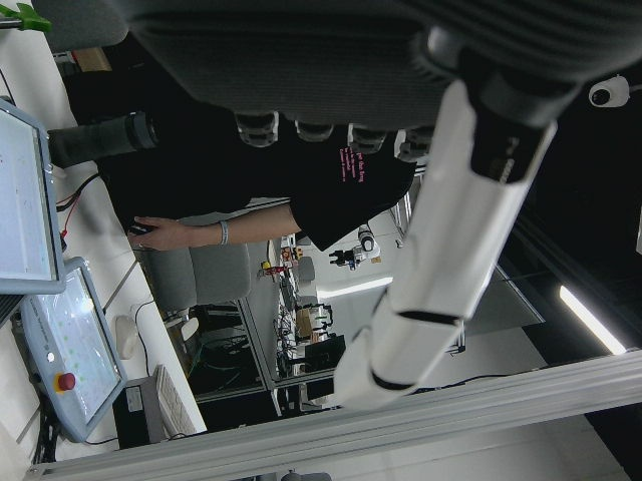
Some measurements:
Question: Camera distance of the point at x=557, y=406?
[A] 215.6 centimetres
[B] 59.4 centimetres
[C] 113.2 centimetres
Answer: B

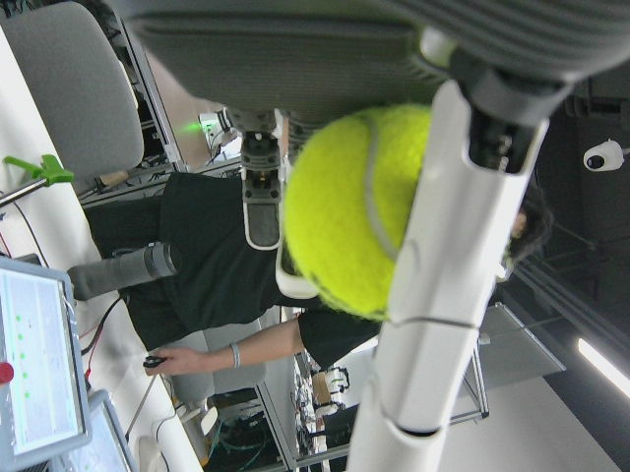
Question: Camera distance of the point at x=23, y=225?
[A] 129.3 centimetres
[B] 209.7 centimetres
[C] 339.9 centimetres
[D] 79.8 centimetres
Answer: D

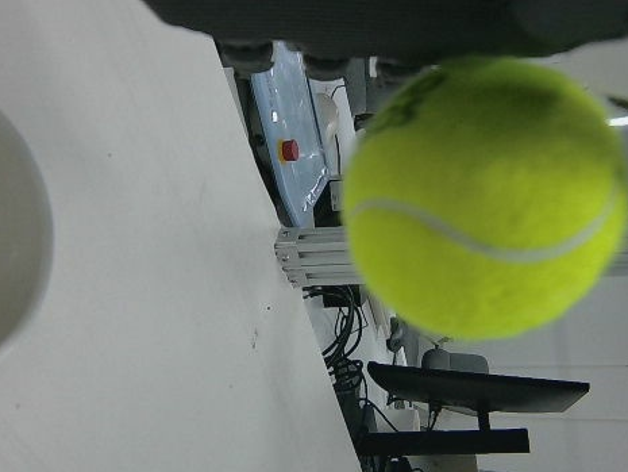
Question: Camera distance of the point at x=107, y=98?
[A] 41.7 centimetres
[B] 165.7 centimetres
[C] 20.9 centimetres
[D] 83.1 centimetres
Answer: A

